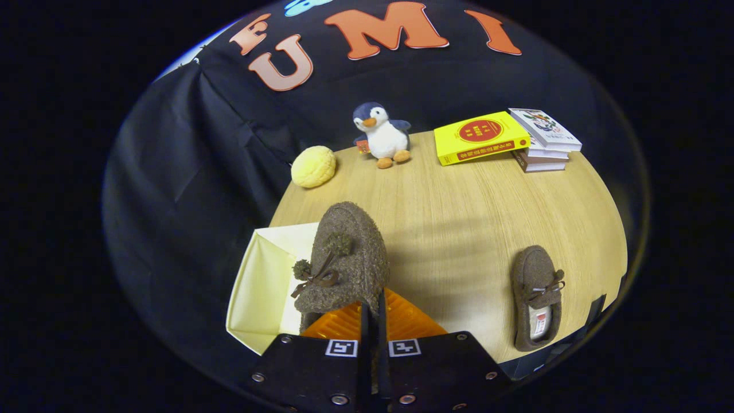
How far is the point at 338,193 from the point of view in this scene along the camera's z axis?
1.835 ft

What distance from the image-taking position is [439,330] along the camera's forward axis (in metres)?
0.079

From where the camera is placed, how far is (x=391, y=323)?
0.089 m

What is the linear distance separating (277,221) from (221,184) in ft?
1.526

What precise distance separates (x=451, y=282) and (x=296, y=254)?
35.4 centimetres

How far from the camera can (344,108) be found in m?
0.654

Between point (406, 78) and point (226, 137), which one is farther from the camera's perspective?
point (226, 137)

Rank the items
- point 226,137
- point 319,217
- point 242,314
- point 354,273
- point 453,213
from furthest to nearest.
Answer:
point 226,137, point 319,217, point 453,213, point 242,314, point 354,273

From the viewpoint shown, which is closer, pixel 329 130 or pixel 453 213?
pixel 453 213

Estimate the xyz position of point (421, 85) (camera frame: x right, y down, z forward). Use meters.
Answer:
(0.167, -0.517, 0.492)

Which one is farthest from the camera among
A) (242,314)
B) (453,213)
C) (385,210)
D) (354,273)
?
(385,210)

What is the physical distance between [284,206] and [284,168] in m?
0.478

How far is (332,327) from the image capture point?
0.085 metres

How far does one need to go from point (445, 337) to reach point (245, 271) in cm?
36.2

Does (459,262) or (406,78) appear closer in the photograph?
(459,262)

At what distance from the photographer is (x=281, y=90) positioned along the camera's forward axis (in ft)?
1.899

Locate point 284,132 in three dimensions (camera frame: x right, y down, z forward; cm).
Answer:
(-47.2, -49.3, 82.8)

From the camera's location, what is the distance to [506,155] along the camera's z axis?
0.413 m

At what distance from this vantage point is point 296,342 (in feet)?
0.199

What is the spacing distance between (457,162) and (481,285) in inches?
14.28

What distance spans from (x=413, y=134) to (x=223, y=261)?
3.348 ft

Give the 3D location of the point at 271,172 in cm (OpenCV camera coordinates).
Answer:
(-57.1, -26.9, 92.3)

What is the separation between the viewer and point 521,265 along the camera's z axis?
230mm
